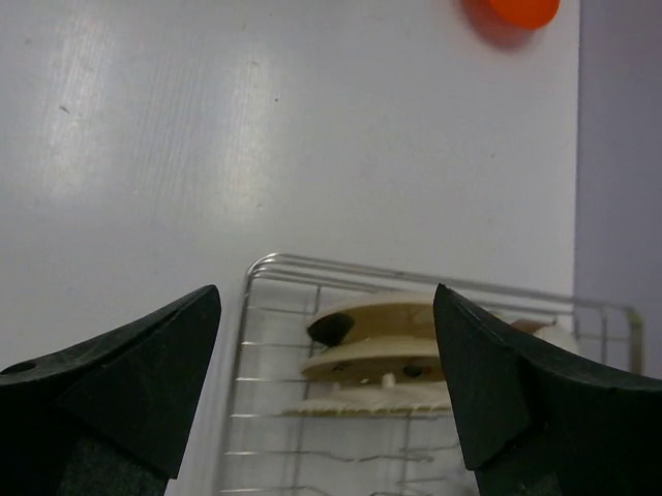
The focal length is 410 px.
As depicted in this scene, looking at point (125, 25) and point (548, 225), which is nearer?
point (125, 25)

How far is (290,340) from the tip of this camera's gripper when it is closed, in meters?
0.245

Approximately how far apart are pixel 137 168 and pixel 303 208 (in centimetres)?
15.0

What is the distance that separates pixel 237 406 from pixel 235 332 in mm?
65

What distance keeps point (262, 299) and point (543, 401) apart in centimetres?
32.6

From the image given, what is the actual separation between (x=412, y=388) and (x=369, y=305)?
0.197 feet

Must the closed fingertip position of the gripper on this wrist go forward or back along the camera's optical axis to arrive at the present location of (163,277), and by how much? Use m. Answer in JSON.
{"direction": "forward", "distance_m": 0.196}

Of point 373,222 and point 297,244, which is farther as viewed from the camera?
point 373,222

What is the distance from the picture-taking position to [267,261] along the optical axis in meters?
0.379

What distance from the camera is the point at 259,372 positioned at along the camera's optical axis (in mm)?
367

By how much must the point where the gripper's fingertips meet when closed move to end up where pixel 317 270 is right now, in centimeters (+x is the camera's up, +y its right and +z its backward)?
(-0.5, -1.6, -24.8)

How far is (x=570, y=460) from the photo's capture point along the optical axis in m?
0.062

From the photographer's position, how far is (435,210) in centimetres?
45.6

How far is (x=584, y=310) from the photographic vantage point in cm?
50.5

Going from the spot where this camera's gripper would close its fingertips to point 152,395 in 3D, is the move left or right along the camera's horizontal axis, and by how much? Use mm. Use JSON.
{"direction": "left", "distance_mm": 40}

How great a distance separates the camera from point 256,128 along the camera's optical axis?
1.266 feet

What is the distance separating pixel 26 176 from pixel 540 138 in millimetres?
558

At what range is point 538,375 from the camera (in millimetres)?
72

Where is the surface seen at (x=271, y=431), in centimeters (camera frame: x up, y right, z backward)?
(-16.8, -6.1, -36.6)

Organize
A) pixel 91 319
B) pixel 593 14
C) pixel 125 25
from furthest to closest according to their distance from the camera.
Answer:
pixel 593 14
pixel 125 25
pixel 91 319

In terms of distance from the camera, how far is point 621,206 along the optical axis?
48.3 centimetres

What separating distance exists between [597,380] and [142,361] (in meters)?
0.092

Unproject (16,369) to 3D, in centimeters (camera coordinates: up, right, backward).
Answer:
(-2.4, -6.2, -7.7)

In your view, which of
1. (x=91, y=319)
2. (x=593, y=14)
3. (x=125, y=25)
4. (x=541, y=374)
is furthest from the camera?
(x=593, y=14)

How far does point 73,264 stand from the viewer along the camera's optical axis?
321mm

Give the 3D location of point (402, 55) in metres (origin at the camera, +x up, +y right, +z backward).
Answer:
(0.216, 0.072, -0.458)

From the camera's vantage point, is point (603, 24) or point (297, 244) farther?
point (603, 24)
